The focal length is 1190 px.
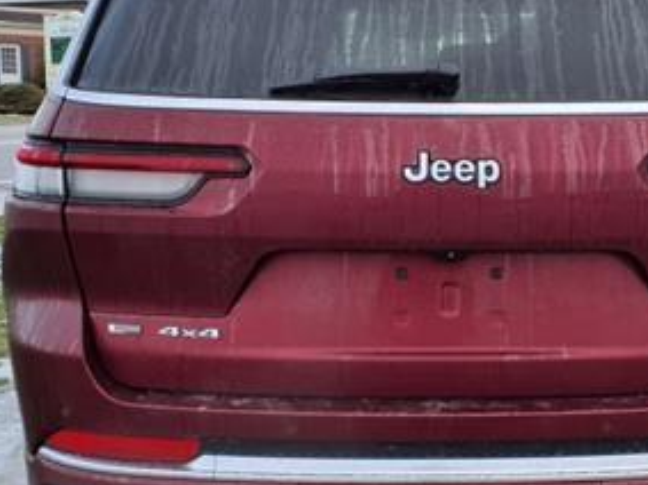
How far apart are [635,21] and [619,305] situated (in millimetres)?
645

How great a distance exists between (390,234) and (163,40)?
0.67 m

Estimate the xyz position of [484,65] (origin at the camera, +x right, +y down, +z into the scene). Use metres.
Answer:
(0.34, -0.38, 2.51)

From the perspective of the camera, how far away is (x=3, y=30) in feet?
190

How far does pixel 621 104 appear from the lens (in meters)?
2.46

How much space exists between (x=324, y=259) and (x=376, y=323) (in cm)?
17

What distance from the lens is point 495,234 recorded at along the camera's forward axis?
7.80ft

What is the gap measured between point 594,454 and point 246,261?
2.69 ft

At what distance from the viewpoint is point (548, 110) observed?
244 cm

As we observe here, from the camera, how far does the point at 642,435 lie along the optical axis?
95.7 inches

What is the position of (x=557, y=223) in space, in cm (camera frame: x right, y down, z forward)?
(47, -4, 238)

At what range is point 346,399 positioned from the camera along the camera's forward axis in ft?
8.00

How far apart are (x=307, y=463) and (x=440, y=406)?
0.30 m

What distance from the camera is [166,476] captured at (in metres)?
2.49

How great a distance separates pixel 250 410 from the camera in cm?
245

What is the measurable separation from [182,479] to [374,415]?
0.42 m

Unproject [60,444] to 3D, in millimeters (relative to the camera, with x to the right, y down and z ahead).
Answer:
(-562, 436, 2605)

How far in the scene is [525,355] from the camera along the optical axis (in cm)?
241
